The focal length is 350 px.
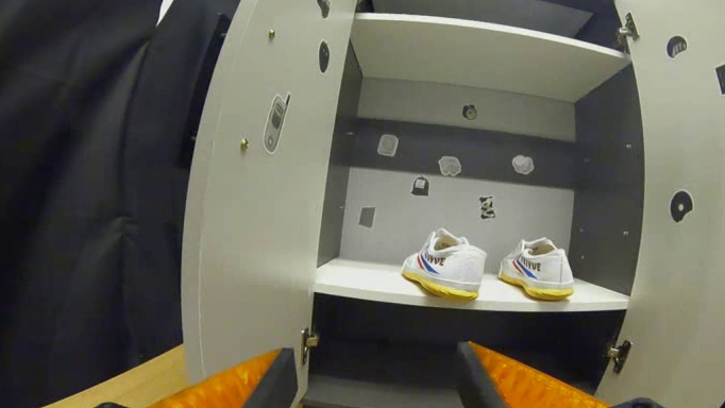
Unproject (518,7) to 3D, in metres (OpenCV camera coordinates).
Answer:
(0.318, -0.459, 0.539)

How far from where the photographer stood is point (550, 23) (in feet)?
1.842

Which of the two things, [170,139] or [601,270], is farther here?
[170,139]

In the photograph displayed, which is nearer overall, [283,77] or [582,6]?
[283,77]

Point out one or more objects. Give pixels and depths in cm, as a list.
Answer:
- shoe cabinet (483, 60): 55.2 cm

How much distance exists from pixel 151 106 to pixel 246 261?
98.3 centimetres

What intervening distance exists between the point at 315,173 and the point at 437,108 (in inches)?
15.24

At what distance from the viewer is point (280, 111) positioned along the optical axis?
28.0 cm

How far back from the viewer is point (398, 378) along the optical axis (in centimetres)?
57.4

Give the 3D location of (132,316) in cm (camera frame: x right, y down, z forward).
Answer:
(-73.9, 40.9, 85.4)

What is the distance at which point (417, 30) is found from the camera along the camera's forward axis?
1.618 feet

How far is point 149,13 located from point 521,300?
57.77 inches

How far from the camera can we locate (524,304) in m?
0.433

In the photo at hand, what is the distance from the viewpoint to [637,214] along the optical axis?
16.94 inches

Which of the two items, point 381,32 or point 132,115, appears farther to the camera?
point 132,115

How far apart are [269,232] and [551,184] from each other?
2.073ft

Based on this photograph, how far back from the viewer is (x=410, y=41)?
52.9 centimetres

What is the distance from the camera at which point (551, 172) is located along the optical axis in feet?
2.196
